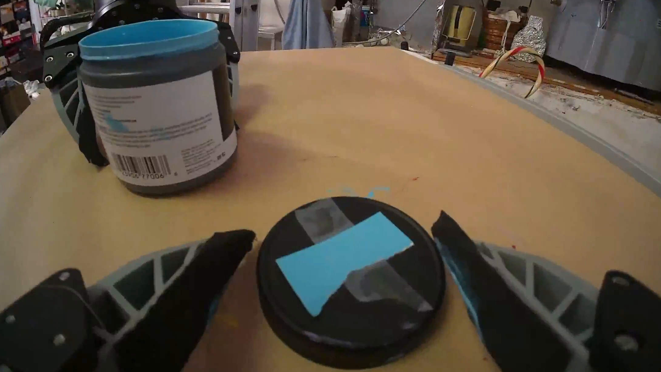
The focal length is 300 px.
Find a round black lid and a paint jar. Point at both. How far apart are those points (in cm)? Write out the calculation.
Round black lid: at (382, 311), depth ≈ 9.5 cm
Paint jar: at (154, 77), depth ≈ 11.7 cm
Difference across the image ≈ 12.5 cm
Depth difference = 11.7 - 9.5 = 2.2 cm
Total distance = sqrt(difference across the image^2 + depth difference^2) = sqrt(12.5^2 + 2.2^2) = 12.7 cm
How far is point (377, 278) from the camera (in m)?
0.10
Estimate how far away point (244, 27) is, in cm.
115.4
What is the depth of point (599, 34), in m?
1.00
